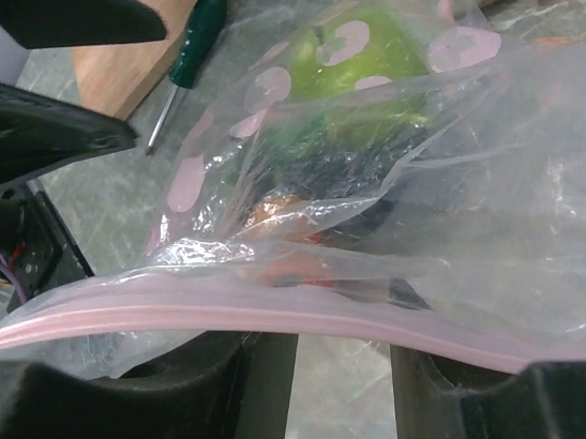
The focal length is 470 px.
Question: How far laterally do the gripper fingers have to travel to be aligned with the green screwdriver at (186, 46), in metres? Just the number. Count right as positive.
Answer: -0.148

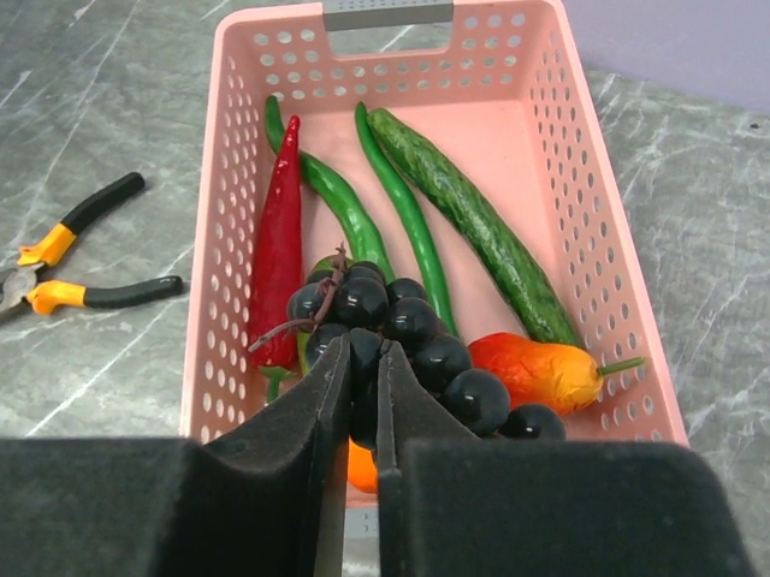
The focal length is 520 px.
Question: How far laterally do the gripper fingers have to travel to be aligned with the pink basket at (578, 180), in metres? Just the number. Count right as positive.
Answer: 0.112

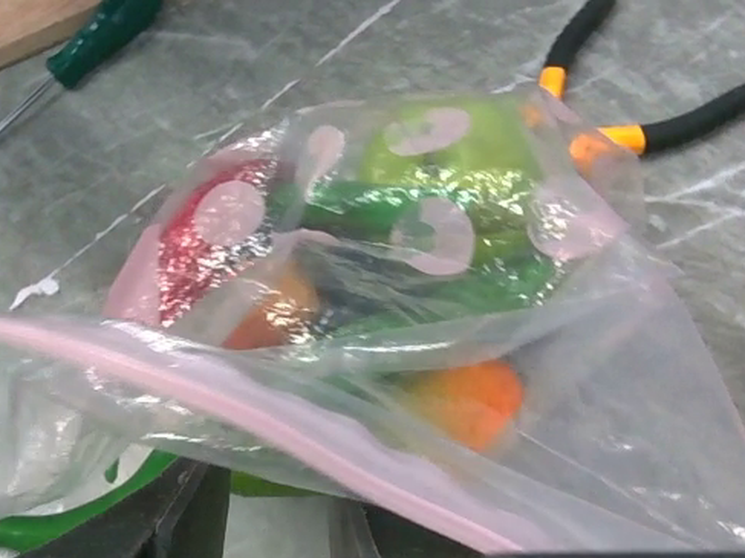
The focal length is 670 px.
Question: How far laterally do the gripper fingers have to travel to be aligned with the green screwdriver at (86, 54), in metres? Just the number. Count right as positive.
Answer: -0.131

